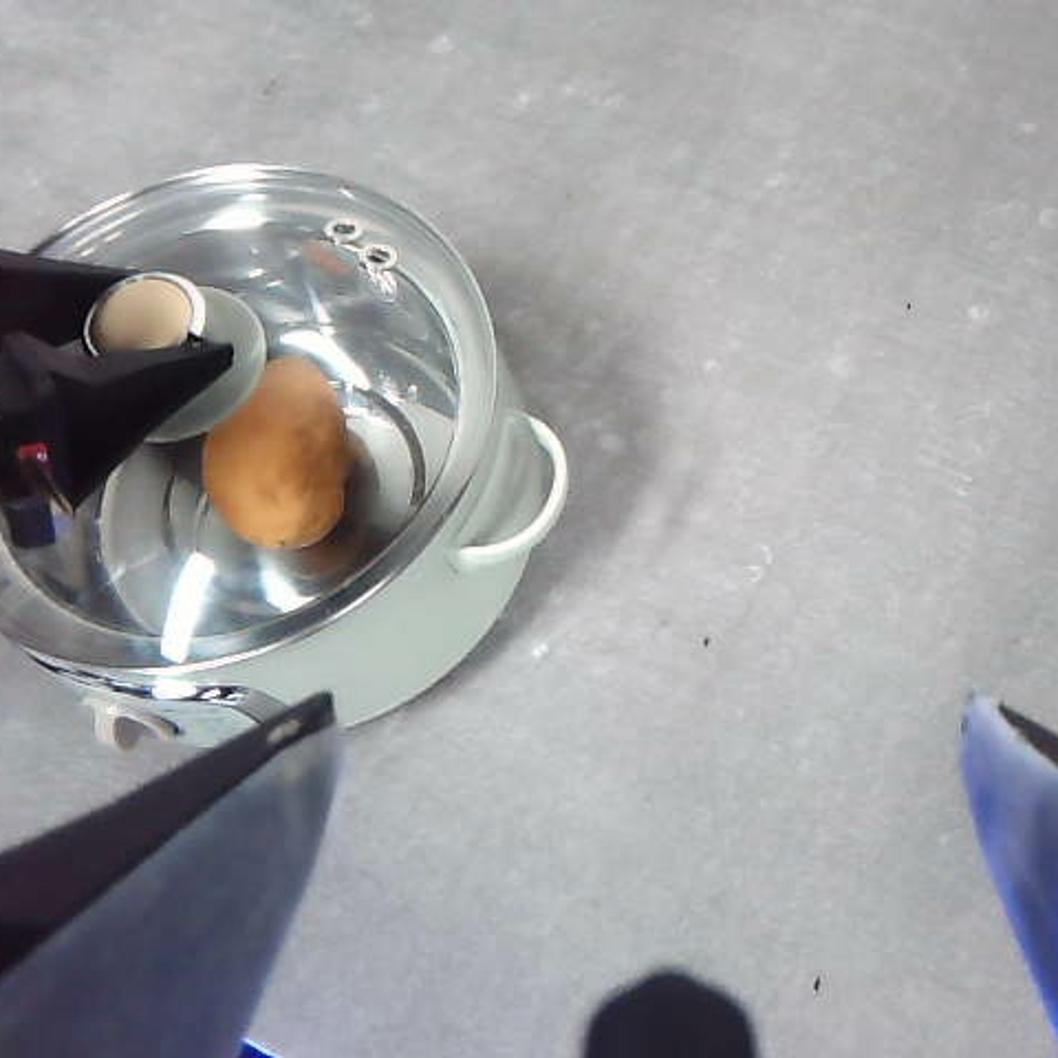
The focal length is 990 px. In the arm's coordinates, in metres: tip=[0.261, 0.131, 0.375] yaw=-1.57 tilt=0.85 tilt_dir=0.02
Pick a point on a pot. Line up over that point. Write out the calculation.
Pot: pixel (406, 629)
Where the gripper would land: (660, 945)
Error right in the picture ~ -0.108 m
Error up in the picture ~ 0.116 m
Picture right, in the arm's axes = (cos(yaw), sin(yaw)) = (cos(-1.57), sin(-1.57)) = (0.001, -1.000)
Picture up, in the arm's axes = (-sin(yaw), cos(yaw)) = (1.000, 0.001)
Move = error right * picture right + error up * picture up = -0.108 * (0.001, -1.000) + 0.116 * (1.000, 0.001) = (0.116, 0.108) m
Target = tip + move = (0.261, 0.131) + (0.116, 0.108) = (0.377, 0.239) m
Distance to move = sqrt(0.116**2 + 0.108**2) = 0.158 m
Lined up before the move (within 0.02 m)? 0.158 >= 0.02, so no
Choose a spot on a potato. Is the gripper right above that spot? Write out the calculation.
Potato: pixel (276, 457)
Where the gripper would land: (660, 945)
Error right in the picture ~ -0.173 m
Error up in the picture ~ 0.192 m
Picture right, in the arm's axes = (cos(yaw), sin(yaw)) = (cos(-1.57), sin(-1.57)) = (0.001, -1.000)
Picture up, in the arm's axes = (-sin(yaw), cos(yaw)) = (1.000, 0.001)
Move = error right * picture right + error up * picture up = -0.173 * (0.001, -1.000) + 0.192 * (1.000, 0.001) = (0.192, 0.173) m
Target = tip + move = (0.261, 0.131) + (0.192, 0.173) = (0.453, 0.304) m
Distance to move = sqrt(0.192**2 + 0.173**2) = 0.258 m
Lined up (within 0.02 m)? 0.258 >= 0.02, so no
